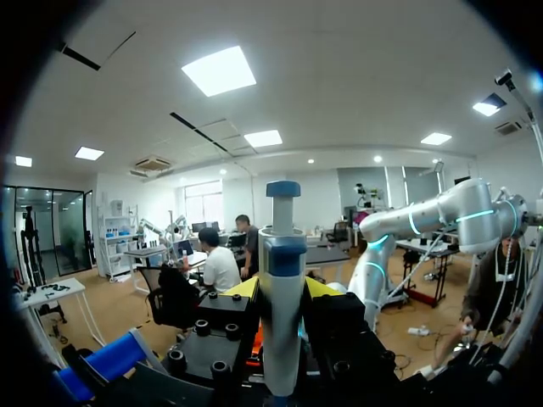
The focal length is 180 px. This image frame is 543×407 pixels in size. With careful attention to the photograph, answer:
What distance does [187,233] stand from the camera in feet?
10.277

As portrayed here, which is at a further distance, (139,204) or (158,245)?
(139,204)

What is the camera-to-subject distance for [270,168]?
4.851 metres

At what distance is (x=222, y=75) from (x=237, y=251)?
7.509 feet

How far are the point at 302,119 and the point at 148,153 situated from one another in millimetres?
2952

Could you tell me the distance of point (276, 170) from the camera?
16.580 feet

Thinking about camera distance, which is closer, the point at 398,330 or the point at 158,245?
the point at 398,330

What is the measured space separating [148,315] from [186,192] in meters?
4.748

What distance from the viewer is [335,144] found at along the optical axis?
355.2cm

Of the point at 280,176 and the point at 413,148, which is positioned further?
the point at 280,176

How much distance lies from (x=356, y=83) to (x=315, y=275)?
2.764 m

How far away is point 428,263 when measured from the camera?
279.9cm

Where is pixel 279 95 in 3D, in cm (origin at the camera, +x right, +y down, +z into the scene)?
(-1.1, -140.5, 183.6)

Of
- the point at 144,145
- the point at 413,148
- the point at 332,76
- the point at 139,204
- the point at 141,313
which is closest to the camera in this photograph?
the point at 332,76

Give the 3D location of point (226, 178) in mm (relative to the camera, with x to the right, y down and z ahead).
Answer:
(-1665, -1056, 5384)

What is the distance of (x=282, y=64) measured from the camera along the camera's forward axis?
4.258ft

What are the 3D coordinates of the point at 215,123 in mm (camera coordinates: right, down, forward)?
(-951, -1314, 2306)

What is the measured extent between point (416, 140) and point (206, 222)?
621.0cm

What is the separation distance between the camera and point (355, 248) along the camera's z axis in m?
4.499

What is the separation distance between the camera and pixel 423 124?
2129 millimetres

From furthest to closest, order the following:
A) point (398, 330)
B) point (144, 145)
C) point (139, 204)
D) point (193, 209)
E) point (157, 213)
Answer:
point (193, 209) → point (157, 213) → point (139, 204) → point (144, 145) → point (398, 330)

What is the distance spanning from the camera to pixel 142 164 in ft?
10.197

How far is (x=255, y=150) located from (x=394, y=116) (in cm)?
280.5
